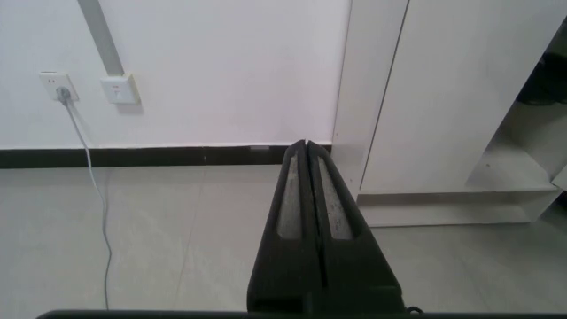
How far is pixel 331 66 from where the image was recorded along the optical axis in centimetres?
62.6

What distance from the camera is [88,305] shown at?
51.9cm

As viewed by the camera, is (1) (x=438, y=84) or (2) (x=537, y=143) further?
(2) (x=537, y=143)

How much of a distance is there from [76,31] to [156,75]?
0.159 metres

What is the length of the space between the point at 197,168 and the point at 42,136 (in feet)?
1.214

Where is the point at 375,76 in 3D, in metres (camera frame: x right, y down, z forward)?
(0.147, -0.137, 0.443)

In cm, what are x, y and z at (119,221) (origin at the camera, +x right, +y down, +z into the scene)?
(-36.5, 12.8, 64.5)

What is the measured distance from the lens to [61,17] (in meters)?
0.533

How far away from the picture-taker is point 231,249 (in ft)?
1.991

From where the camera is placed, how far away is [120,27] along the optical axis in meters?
0.551

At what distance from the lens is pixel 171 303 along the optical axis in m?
0.525

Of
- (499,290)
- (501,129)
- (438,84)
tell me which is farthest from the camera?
(501,129)

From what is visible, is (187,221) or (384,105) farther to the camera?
(187,221)

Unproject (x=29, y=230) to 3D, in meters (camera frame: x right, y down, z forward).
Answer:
(-0.550, 0.145, 0.622)

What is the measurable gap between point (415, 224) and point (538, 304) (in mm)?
258

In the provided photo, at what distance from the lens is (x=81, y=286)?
54.2cm

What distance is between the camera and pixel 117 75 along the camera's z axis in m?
0.598

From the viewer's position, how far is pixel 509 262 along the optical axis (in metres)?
0.611

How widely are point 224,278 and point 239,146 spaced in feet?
1.057

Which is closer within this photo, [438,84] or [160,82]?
[438,84]

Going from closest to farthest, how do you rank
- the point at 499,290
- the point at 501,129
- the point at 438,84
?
the point at 438,84, the point at 499,290, the point at 501,129

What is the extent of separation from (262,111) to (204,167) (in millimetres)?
225

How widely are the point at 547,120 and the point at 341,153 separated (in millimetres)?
432
